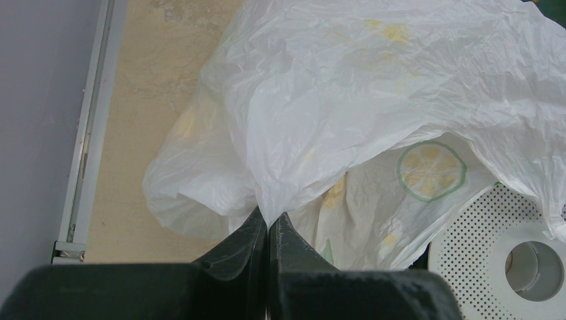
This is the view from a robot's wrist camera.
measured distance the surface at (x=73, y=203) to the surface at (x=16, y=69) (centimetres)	16.1
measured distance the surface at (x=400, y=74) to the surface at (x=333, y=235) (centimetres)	17.5
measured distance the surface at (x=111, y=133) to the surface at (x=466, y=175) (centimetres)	39.3
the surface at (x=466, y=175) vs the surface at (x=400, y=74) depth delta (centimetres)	10.1
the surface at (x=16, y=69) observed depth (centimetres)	30.3
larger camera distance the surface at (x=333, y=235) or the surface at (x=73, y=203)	surface at (x=73, y=203)
